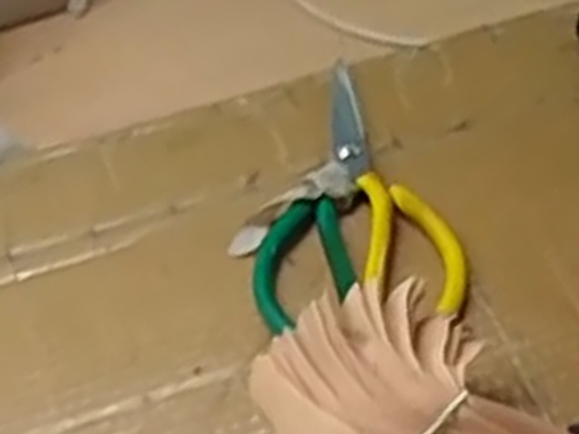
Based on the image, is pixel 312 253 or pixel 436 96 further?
pixel 436 96

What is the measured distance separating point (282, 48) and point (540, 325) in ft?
0.819

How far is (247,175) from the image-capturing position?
63.9 cm

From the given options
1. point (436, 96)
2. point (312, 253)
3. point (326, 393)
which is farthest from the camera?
point (436, 96)

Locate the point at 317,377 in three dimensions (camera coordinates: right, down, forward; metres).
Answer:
(0.011, 0.064, 0.469)

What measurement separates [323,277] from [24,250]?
153 mm

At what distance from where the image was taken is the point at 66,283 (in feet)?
1.970

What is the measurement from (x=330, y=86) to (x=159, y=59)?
0.116 metres

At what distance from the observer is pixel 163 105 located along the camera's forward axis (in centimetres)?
70.8

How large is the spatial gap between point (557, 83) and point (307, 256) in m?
0.189

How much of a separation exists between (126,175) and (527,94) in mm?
228

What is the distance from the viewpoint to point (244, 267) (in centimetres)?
59.5

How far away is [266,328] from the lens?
0.571 metres

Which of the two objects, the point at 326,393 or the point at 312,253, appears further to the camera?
the point at 312,253

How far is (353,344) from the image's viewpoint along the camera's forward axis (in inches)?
18.45

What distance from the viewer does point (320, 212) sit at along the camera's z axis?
0.611 m

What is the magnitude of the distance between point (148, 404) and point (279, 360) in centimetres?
9.1

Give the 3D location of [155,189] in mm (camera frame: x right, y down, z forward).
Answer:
(-70, -14, 638)

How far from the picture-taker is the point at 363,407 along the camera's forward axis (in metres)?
0.451

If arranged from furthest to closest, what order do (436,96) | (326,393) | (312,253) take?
(436,96)
(312,253)
(326,393)

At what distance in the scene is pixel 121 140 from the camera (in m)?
0.661

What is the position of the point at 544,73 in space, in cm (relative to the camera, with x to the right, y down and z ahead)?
(14.8, -8.3, 68.3)

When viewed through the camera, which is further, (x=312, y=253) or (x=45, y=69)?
(x=45, y=69)
